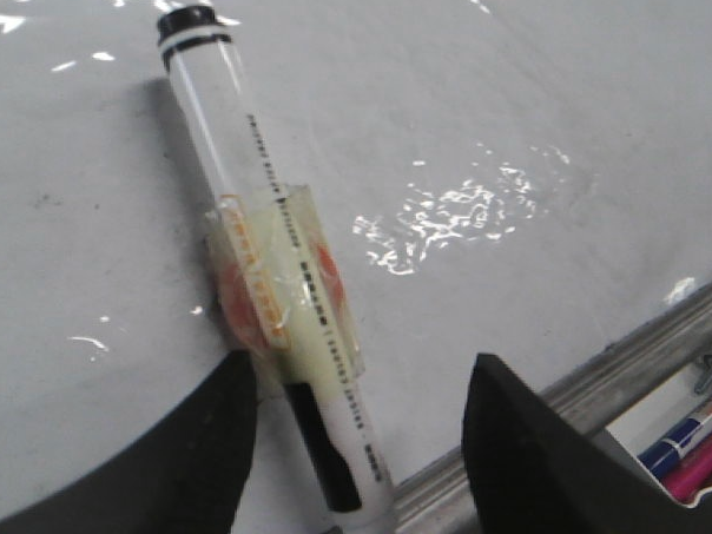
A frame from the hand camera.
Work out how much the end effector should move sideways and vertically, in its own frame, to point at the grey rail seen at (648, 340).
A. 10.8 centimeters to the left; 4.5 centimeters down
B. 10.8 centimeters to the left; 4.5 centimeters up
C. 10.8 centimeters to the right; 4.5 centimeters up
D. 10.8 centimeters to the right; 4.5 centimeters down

D

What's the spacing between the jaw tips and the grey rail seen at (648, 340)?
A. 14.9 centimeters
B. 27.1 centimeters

A

